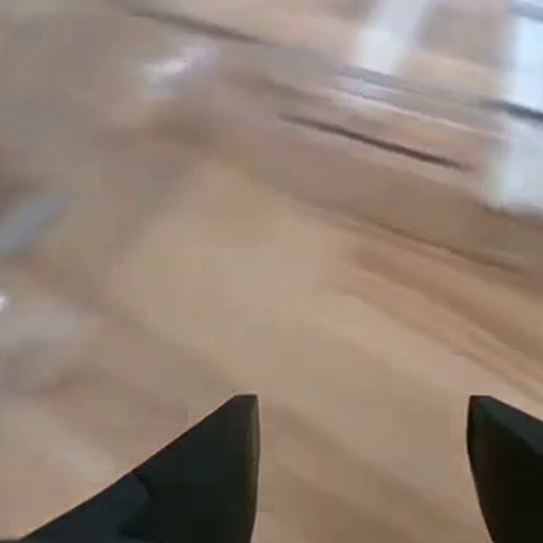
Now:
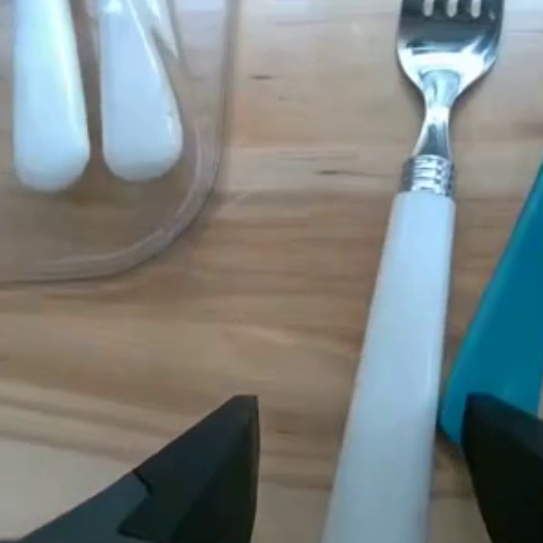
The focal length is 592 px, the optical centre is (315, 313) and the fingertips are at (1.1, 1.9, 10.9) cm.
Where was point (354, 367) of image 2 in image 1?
out of view
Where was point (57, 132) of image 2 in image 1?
[527, 184]
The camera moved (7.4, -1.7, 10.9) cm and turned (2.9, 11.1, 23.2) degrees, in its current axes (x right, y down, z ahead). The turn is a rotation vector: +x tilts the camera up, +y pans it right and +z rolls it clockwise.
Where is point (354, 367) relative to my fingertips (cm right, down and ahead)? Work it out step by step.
Match in image 1: out of view, so can't triangulate
Estimated depth ≈ 12.1 cm
Right of the camera = (x - centre x) × depth / focal length = (354 - 315) × 12.1 / 592 = 0.8 cm
Down from the camera = (y - centre y) × depth / focal length = (367 - 313) × 12.1 / 592 = 1.1 cm
From the fingertips = (right, down, depth) - fingertips = (0.8, 1.1, 12.1) - (1.1, 1.9, 10.9) = (-0.3, -0.8, 1.2) cm
Would the fingertips close on that exact spot? maybe
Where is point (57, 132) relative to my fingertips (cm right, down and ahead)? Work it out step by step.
Match in image 1: (527, 184)
Lens distortion: small
Corrected for the turn = (527, 184) rotated by (-2.9, -11.1, -23.2) degrees = (348, 172)
Parallax in x = 348 - 57 = 291 px
Pixels from centre = 348 - 315 = 33 px
Depth = (focal length × move right - pixels from centre × move ahead) / parallax = (592 × 7.4 - 33 × 10.9) / 291 = (4380.8 - 359.7) / 291 = 4021.1 / 291 = 13.8 cm
Right of the camera = (x - centre x) × depth / focal length = (57 - 315) × 13.8 / 592 = -6.0 cm
Down from the camera = (y - centre y) × depth / focal length = (132 - 313) × 13.8 / 592 = -4.2 cm
From the fingertips = (right, down, depth) - fingertips = (-6.0, -4.2, 13.8) - (1.1, 1.9, 10.9) = (-7.1, -6.1, 2.9) cm
Would the fingertips close on that exact spot? no
